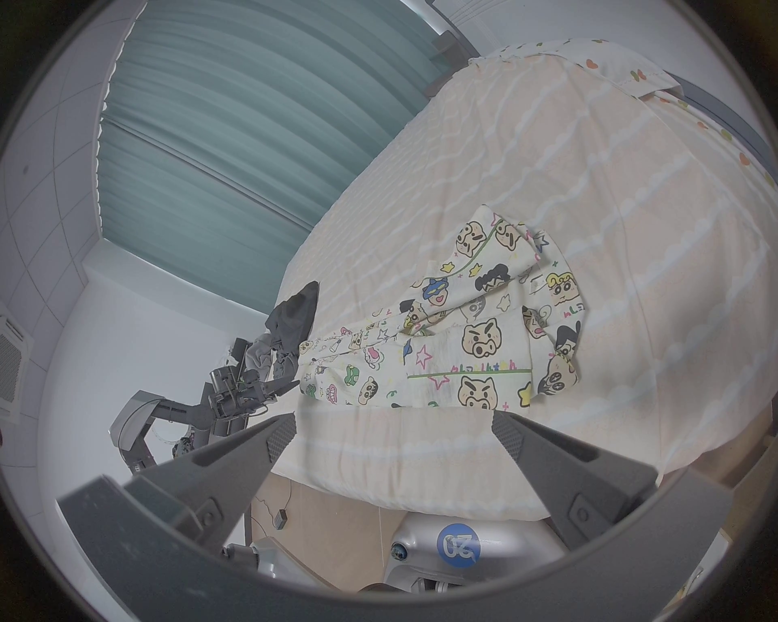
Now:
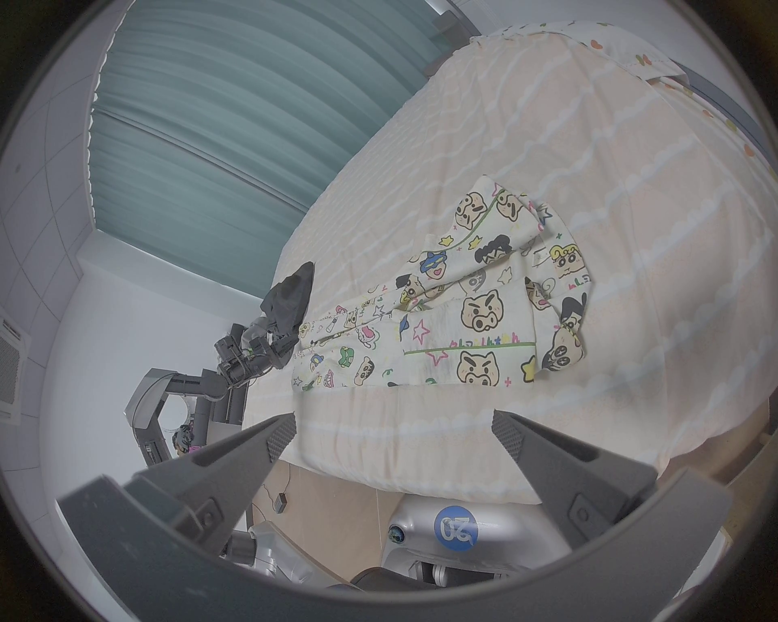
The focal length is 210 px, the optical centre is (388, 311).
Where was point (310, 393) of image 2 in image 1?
[315, 412]
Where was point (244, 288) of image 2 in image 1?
[249, 303]
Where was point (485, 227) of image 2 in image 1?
[485, 255]
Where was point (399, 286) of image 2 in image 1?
[402, 310]
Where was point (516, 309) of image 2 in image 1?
[513, 337]
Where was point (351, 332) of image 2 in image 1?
[356, 352]
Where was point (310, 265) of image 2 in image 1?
[315, 284]
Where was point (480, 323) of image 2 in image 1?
[480, 350]
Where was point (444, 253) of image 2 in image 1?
[445, 279]
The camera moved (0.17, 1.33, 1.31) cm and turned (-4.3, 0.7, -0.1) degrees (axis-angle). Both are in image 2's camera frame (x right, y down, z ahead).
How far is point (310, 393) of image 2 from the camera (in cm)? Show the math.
Match in image 1: (315, 412)
Lens distortion: too large to triangulate
Depth ~ 46.5 cm
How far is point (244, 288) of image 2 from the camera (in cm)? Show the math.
Match in image 1: (249, 303)
Lens distortion: too large to triangulate
Depth ~ 244.9 cm
